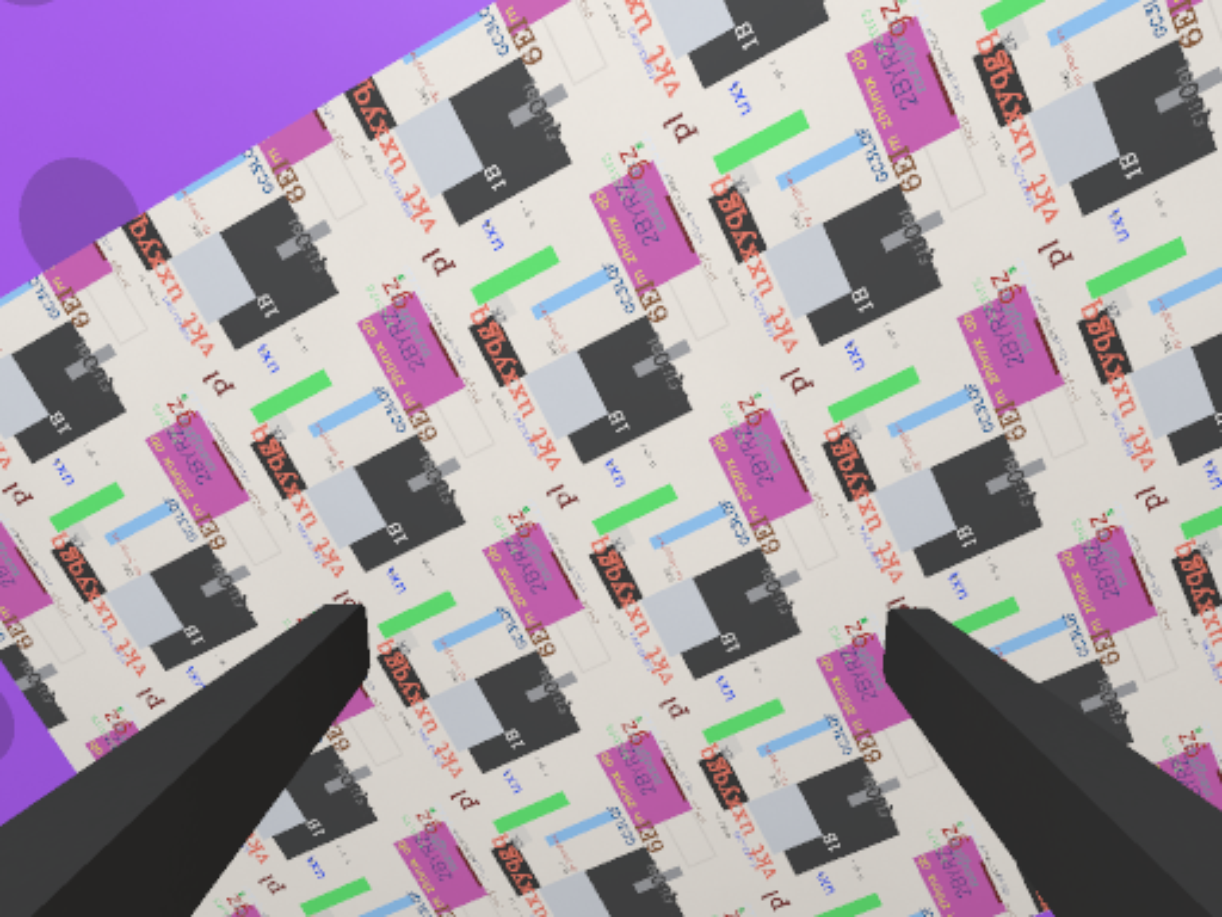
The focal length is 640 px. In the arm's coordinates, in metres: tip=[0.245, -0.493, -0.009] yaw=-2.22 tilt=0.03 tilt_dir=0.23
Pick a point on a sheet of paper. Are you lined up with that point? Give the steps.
Sheet of paper: at (650, 445)
Going straight down, the gripper lands at: (625, 610)
Gap right in the picture ~ 0.005 m
Gap up in the picture ~ 0.034 m
Picture right, in the arm's axes = (cos(yaw), sin(yaw)) = (cos(-2.22), sin(-2.22)) = (-0.605, -0.797)
Picture up, in the arm's axes = (-sin(yaw), cos(yaw)) = (0.797, -0.605)
Move = gap right * picture right + gap up * picture up = 0.005 * (-0.605, -0.797) + 0.034 * (0.797, -0.605) = (0.024, -0.025) m
New position = tip + move = (0.245, -0.493) + (0.024, -0.025) = (0.269, -0.518) m
Length of the move = sqrt(0.024**2 + (-0.025)**2) = 0.035 m
Lined up (within 0.02 m)? 0.035 >= 0.02, so no
